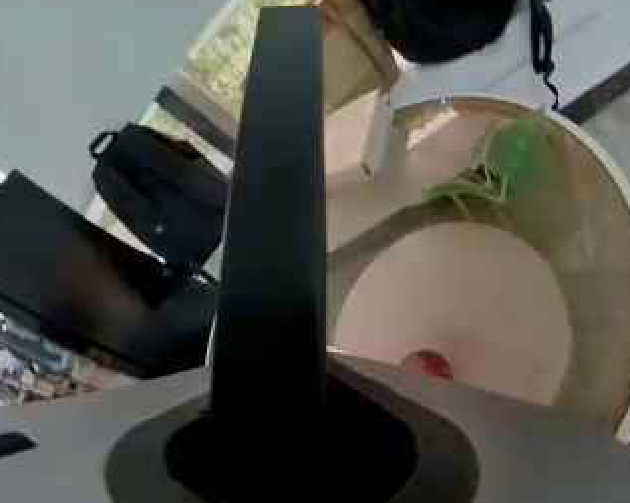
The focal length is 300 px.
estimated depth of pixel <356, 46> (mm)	547
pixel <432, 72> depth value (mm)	569
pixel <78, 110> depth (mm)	761
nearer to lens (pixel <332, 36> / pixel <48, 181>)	pixel <332, 36>
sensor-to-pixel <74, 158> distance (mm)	901
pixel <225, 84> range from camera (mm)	909
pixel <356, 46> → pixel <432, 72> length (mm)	179
